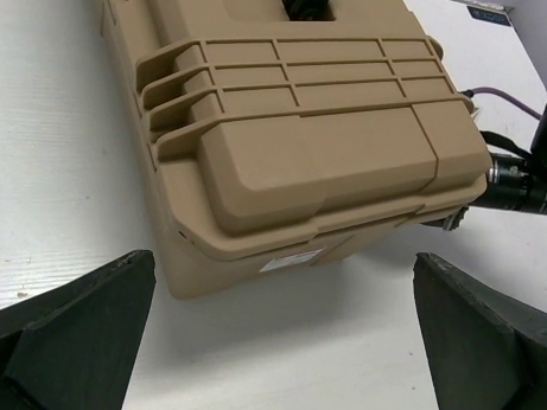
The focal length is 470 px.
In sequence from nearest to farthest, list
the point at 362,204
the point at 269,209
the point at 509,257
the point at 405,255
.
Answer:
the point at 269,209 → the point at 362,204 → the point at 405,255 → the point at 509,257

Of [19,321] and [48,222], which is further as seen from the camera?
[48,222]

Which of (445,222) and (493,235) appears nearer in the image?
(445,222)

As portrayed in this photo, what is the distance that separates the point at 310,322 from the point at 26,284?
0.254 metres

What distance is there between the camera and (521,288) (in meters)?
0.588

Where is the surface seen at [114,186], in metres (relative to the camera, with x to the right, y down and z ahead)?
(-0.151, -0.017, 0.451)

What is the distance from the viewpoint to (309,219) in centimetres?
27.7

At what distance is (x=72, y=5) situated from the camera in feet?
1.731

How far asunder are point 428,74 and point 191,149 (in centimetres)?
18.0

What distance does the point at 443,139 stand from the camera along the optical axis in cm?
31.0

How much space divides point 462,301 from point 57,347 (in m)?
0.085

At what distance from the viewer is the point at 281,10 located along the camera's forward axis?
0.355 meters

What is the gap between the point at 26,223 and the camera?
40.8 centimetres

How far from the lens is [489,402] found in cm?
8.7

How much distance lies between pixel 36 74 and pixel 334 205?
14.17 inches

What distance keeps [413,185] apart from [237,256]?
123 mm

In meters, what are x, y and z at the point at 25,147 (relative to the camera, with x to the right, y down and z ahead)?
(-0.227, -0.053, 0.437)

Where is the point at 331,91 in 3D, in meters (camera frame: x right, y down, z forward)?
(0.037, -0.072, 0.294)

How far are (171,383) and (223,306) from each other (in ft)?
0.266

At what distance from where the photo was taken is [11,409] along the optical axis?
79mm

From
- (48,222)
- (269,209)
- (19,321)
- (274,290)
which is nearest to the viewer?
(19,321)

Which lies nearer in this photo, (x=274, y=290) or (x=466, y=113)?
(x=466, y=113)

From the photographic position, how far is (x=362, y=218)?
292mm
